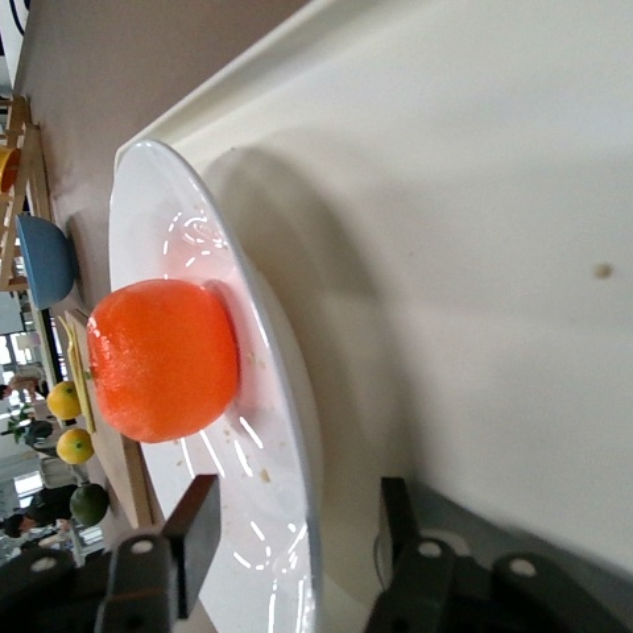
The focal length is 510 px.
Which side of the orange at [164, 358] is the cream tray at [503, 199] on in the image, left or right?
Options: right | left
right

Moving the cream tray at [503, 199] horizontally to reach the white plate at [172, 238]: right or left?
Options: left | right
left

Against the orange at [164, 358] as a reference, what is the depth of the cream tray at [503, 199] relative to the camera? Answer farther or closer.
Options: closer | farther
closer

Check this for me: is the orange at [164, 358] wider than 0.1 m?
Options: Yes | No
No

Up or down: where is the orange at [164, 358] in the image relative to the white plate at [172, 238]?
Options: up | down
down

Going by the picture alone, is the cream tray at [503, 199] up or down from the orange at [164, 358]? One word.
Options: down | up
up

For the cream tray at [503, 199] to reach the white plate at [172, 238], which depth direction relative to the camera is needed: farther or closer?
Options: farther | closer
farther

